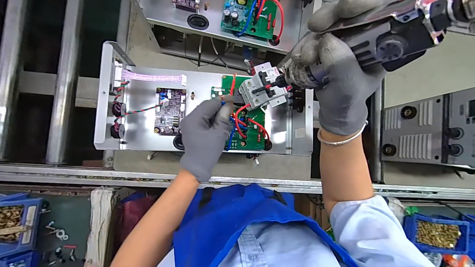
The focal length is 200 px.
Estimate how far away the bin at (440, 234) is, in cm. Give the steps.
Edge pixels: (403, 230), (468, 240)
Physical size ≈ 21.3 cm
Size in pixels = sqrt((468 - 403)^2 + (240 - 230)^2) = 66 px
Depth = focal length * physical size / size in pixels = 200 * 21.3 / 66 = 64.5 cm
